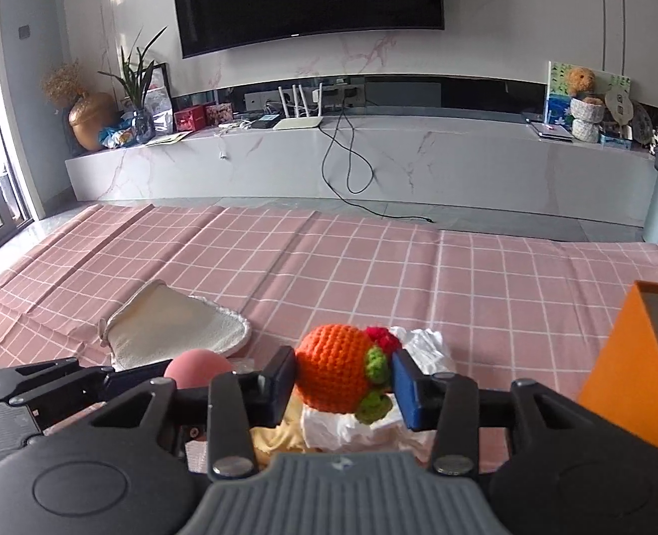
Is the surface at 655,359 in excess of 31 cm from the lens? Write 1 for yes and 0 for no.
0
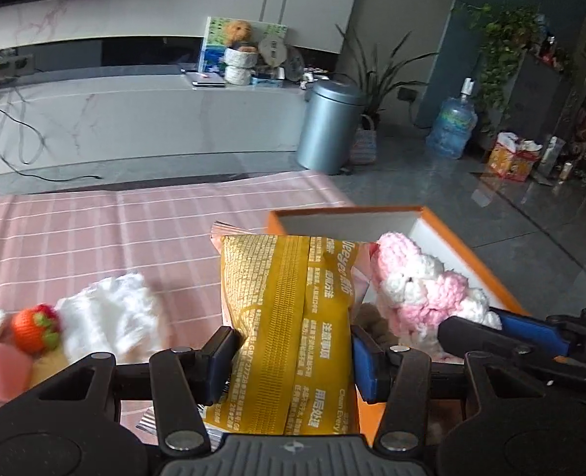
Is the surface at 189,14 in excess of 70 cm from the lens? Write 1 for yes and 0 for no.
1
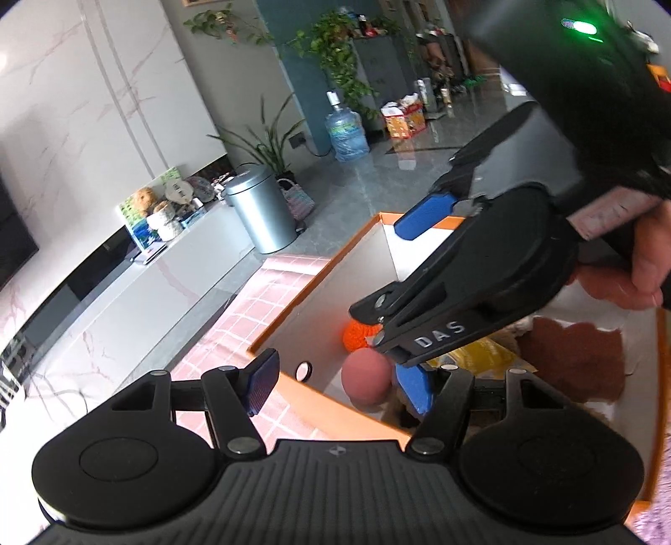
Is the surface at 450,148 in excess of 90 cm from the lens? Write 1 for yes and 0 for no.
1
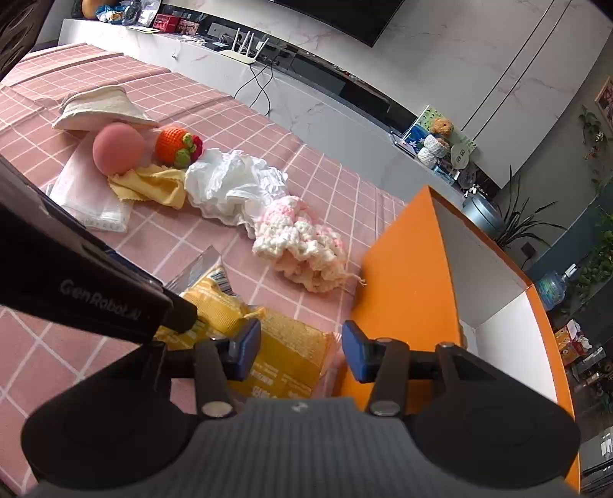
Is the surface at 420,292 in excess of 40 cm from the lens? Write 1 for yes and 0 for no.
0
